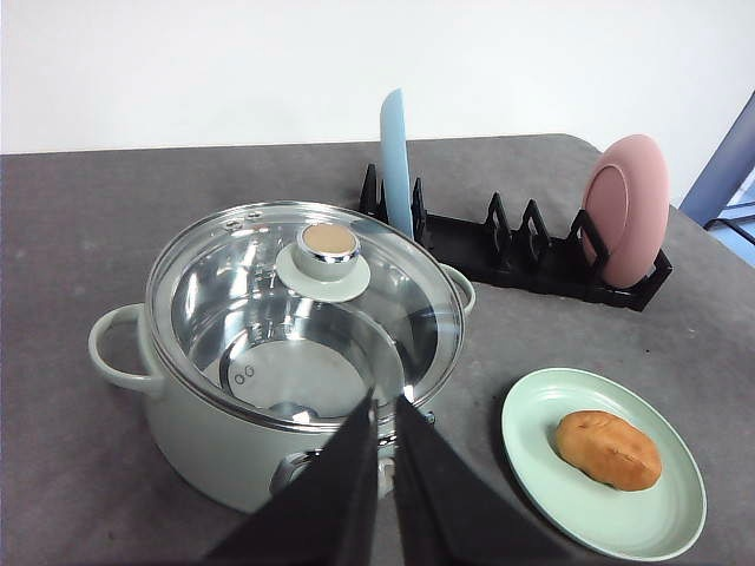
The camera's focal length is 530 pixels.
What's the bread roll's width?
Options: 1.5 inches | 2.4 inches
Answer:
2.4 inches
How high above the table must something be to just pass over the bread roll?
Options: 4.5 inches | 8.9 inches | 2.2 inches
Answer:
2.2 inches
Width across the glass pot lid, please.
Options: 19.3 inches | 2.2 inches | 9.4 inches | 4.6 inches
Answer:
9.4 inches
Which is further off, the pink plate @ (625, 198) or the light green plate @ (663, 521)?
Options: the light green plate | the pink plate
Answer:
the pink plate
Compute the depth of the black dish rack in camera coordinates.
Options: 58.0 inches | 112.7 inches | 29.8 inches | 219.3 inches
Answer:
29.8 inches
